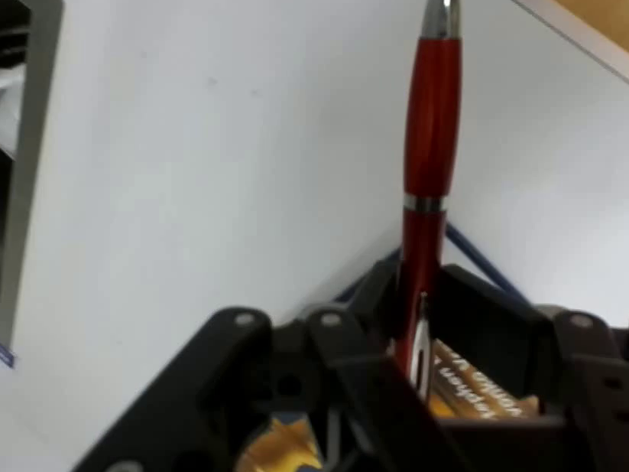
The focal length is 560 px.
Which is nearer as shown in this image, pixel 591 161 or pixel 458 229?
pixel 591 161

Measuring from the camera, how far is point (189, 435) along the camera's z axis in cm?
8.9

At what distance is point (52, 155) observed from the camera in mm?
325

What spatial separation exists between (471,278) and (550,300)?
4.36 inches

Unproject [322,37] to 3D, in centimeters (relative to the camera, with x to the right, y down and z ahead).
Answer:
(0.3, -7.9, 22.3)

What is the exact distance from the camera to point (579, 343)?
11.5 centimetres

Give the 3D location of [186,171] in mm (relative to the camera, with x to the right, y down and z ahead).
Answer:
(-65, -33, 286)

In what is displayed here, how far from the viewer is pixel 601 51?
19.5 centimetres

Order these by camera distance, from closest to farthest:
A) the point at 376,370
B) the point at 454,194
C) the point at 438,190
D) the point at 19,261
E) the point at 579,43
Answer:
1. the point at 376,370
2. the point at 438,190
3. the point at 579,43
4. the point at 454,194
5. the point at 19,261

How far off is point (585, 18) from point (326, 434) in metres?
0.292

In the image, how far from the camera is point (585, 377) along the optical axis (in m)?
0.097

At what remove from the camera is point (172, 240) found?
1.032 feet

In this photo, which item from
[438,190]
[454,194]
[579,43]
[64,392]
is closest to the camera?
[438,190]

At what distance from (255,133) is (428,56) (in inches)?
5.37

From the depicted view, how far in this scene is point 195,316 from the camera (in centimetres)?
33.6

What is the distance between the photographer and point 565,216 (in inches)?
8.66

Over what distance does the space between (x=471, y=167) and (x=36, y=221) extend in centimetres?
28.0

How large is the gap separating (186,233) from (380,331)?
8.03 inches

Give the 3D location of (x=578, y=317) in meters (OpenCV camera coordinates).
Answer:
(0.059, 0.018, 0.126)

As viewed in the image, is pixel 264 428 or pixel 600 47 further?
pixel 600 47

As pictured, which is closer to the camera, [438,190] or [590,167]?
[438,190]

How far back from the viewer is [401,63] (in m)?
0.215
